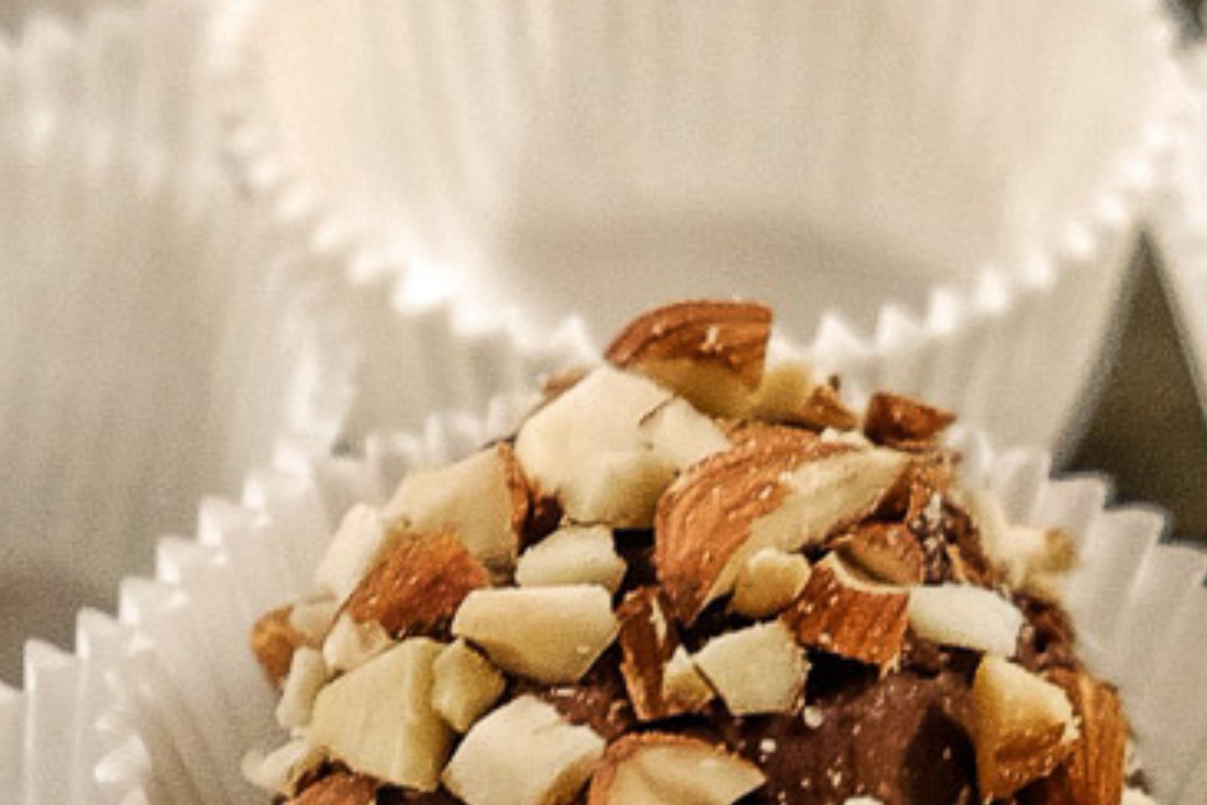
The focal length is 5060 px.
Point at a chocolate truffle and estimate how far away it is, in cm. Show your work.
Position in the image: (700, 743)
Endpoints: (258, 757), (1129, 750)
Apparent size = √((1129 - 258)² + (757 - 750)²) = 871 px
True size ≈ 3.1 cm
Distance from the camera = focal length × true size / apparent size = 5060 × 3.1 / 871 = 18.0 cm
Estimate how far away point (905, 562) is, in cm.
18.2
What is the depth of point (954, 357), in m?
0.21
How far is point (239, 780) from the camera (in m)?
0.20
